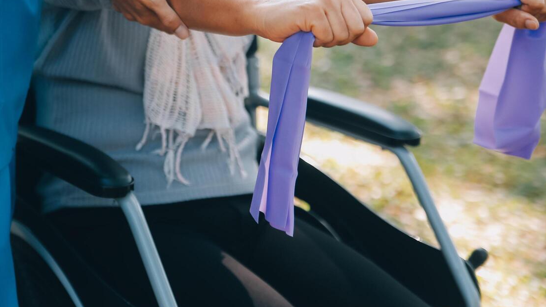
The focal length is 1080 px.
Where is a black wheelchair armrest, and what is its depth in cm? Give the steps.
Location: (355, 117)
Endpoints: (252, 96), (420, 138)
Size in the image = √((420 - 252)² + (138 - 96)²) = 173 px
Actual size ≈ 27.9 cm
Distance from the camera = focal length · actual size / size in the image = 1080 · 27.9 / 173 = 174.2 cm
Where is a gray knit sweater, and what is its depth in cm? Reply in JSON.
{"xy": [118, 46], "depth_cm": 159.9}
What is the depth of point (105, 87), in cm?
160.8
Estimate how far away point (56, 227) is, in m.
1.60
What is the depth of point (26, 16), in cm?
142.9
